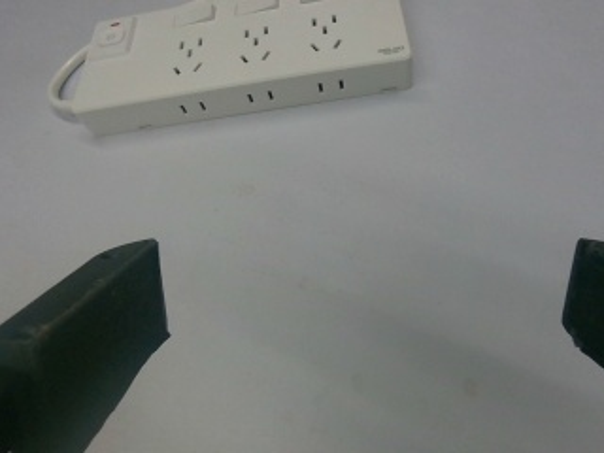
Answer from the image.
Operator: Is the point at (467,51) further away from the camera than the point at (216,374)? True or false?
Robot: True.
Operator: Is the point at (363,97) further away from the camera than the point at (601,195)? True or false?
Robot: True.
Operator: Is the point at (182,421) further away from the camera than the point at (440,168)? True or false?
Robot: False.
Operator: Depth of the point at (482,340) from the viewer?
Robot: Around 17.4 centimetres.
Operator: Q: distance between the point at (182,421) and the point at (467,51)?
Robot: Around 26.0 centimetres.
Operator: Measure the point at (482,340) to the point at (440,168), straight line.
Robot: Around 9.1 centimetres.
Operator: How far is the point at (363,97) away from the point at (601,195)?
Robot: Around 13.9 centimetres.
